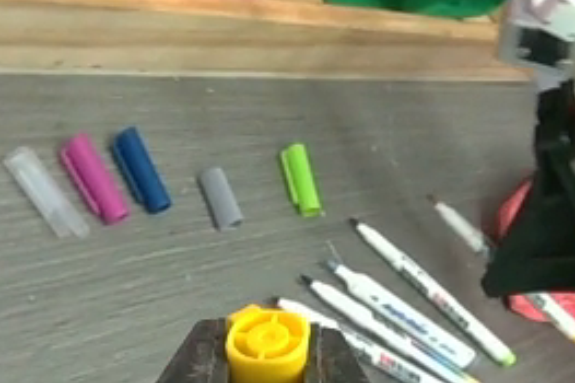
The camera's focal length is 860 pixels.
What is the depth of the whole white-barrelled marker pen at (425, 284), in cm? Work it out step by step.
Real span ≈ 13.0 cm
Edge pixels: (354, 219), (510, 362)
Apparent span = √((510 − 354)² + (362 − 219)²) = 212 px
Depth = focal length × real span ÷ apparent span = 860 × 13.0 ÷ 212 = 52.7 cm
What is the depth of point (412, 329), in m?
0.469
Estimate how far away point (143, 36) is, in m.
0.401
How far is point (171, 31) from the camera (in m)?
0.410
